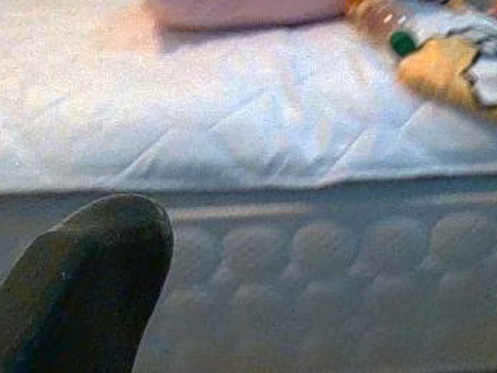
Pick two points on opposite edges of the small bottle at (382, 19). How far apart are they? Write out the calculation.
Physical size ≈ 4.7 cm
Edges: (367, 35), (397, 5)
Size in the image = √((397 − 367)² + (35 − 5)²) = 42 px
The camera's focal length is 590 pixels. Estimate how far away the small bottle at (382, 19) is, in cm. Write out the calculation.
Depth = focal length × physical size / size in the image = 590 × 4.7 / 42 = 66.0 cm
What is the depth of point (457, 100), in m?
0.54
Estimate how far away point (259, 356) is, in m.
0.59
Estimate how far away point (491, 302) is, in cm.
58.0
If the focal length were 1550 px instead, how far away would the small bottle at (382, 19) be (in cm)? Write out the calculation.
Depth = focal length × physical size / size in the image = 1550 × 4.7 / 42 = 173.5 cm
